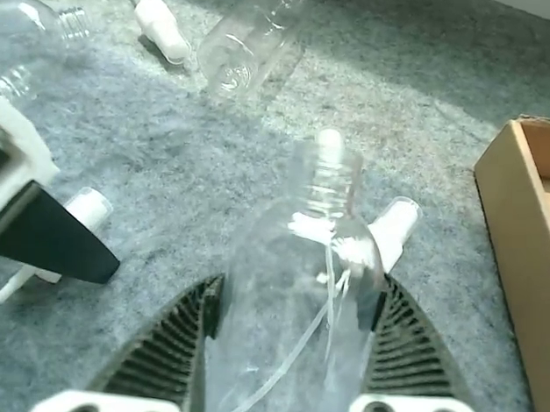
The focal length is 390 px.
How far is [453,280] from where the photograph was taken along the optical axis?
0.200 m

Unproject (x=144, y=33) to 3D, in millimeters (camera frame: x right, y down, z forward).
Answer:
(-86, -114, 264)

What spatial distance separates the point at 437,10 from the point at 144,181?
0.944ft

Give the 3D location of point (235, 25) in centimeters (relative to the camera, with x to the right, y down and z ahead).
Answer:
(-2.9, -13.2, 29.2)

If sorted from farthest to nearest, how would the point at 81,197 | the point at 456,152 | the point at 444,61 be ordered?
the point at 444,61
the point at 456,152
the point at 81,197

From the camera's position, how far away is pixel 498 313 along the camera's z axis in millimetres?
193

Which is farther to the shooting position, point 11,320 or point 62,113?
point 62,113

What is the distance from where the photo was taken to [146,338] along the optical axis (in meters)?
0.090

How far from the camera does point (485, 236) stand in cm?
21.7

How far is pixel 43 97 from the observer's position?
9.12 inches

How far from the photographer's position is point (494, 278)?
7.99 inches

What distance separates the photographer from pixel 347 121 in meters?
0.252

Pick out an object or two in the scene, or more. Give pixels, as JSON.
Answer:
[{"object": "clear held bottle", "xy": [317, 250]}]

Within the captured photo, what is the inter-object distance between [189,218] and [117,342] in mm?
65

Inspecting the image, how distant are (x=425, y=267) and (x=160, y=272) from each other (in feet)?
0.429

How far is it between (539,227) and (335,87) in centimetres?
15.0

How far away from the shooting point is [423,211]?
0.723 feet

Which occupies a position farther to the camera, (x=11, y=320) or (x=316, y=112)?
(x=316, y=112)
